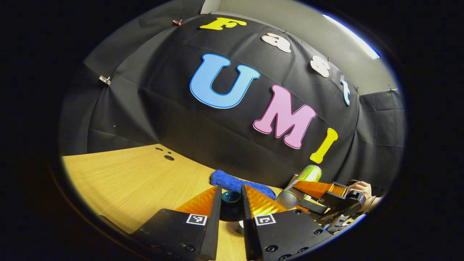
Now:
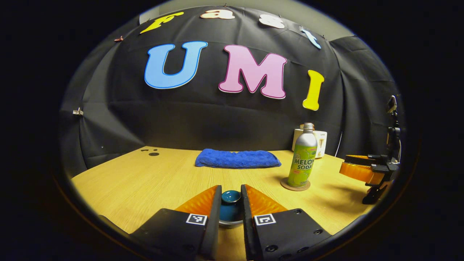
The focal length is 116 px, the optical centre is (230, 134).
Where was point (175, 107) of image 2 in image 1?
[208, 124]
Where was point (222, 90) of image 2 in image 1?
[255, 128]
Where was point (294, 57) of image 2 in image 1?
[322, 112]
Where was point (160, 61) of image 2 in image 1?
[211, 73]
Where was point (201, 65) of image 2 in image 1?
[246, 96]
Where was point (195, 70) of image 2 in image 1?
[240, 99]
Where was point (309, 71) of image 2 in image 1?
[329, 129]
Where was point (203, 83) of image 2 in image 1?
[241, 114]
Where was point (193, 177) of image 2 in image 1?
hidden
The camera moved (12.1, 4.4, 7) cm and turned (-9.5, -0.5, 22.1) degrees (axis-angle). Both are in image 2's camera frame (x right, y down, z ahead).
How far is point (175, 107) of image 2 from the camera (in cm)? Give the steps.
In image 1: (208, 124)
Lens distortion: too large to triangulate
Estimated depth ≈ 48.5 cm
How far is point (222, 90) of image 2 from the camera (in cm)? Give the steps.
In image 1: (255, 128)
Lens distortion: too large to triangulate
Estimated depth ≈ 48.5 cm
